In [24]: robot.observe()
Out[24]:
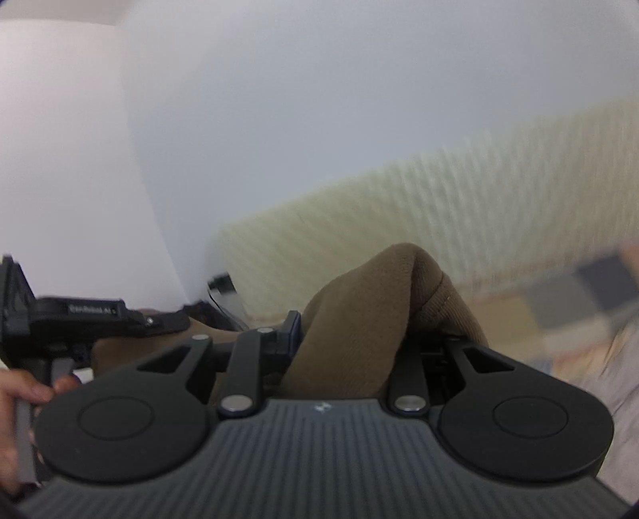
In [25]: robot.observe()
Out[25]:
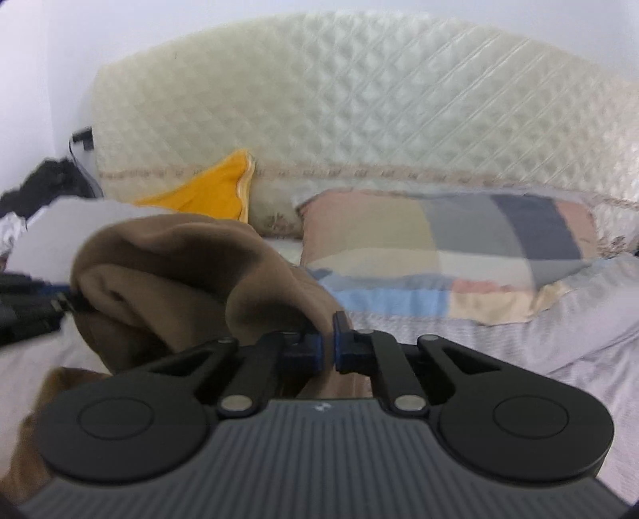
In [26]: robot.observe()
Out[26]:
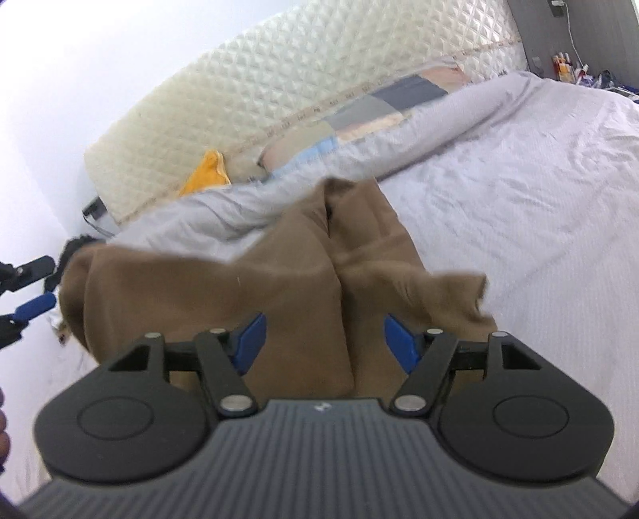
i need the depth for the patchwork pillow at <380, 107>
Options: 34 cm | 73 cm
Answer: 73 cm
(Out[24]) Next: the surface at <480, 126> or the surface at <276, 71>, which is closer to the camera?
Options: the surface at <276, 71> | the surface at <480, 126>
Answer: the surface at <480, 126>
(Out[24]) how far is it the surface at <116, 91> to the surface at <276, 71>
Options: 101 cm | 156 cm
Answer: 101 cm
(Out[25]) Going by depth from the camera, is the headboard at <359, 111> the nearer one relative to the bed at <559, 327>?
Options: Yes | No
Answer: No
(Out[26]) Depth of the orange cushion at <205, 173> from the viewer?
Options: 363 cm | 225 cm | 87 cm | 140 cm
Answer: 87 cm
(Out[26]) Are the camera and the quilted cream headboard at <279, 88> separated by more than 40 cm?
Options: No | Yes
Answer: Yes
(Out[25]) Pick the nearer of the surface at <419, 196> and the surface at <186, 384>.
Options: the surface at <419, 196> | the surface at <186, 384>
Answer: the surface at <186, 384>
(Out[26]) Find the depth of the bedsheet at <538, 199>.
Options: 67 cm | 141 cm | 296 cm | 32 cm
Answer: 32 cm
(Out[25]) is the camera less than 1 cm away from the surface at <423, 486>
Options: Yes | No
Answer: No
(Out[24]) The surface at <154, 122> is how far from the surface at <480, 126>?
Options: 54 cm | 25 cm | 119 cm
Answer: 119 cm
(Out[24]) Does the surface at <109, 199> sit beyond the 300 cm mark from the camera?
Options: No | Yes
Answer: No
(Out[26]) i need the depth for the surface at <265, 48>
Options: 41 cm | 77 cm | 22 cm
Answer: 77 cm
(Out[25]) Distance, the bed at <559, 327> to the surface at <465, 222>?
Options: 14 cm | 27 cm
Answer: 27 cm
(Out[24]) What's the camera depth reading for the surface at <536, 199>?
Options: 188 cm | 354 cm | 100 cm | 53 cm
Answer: 53 cm
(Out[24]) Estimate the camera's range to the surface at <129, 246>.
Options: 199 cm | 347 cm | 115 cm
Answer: 115 cm
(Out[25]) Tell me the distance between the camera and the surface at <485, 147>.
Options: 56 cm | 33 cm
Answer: 56 cm
